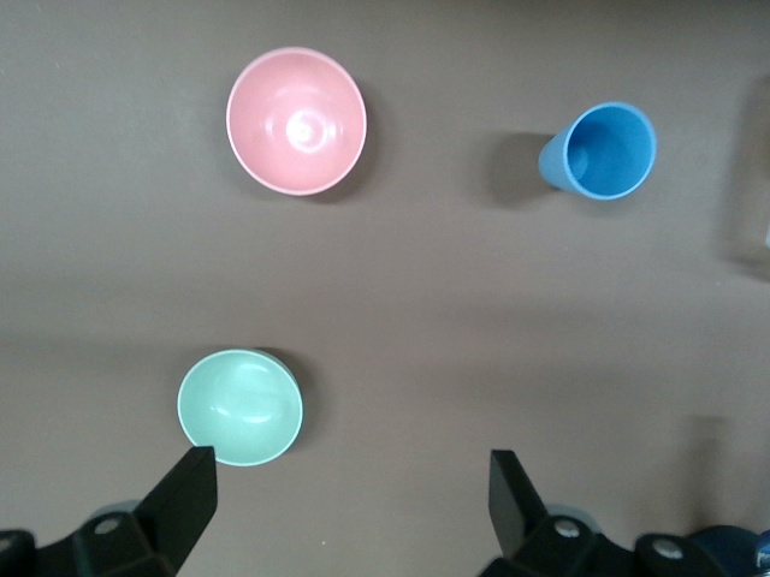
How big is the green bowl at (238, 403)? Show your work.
True size ≈ 13.5 cm
Edges: (177, 408), (302, 408)
Size in the image = 302 - 177 = 125 px
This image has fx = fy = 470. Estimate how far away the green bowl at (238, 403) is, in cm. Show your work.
Distance from the camera = focal length · true size / size in the image = 470 · 13.5 / 125 = 50.8 cm
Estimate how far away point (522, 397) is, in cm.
56.2
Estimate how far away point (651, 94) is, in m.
0.50
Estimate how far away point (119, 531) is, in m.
0.10
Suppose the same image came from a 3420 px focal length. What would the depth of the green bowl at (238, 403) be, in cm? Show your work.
Distance from the camera = focal length · true size / size in the image = 3420 · 13.5 / 125 = 369.4 cm
